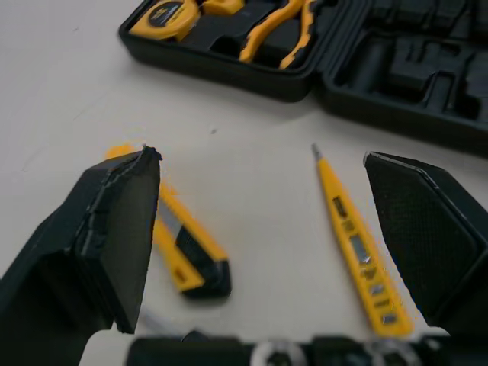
**What length does the yellow tester pen located at column 390, row 320 have? Measure in cm. Format: JSON**
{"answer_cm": 11.7}

**Set the gripper width for the yellow tester pen located at column 390, row 320: how wide is it? Measure in cm. Format: JSON**
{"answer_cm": 1.9}

**What distance separates the yellow tester pen located at column 390, row 320 from the camera? Measure in cm. Format: JSON**
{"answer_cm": 15.5}

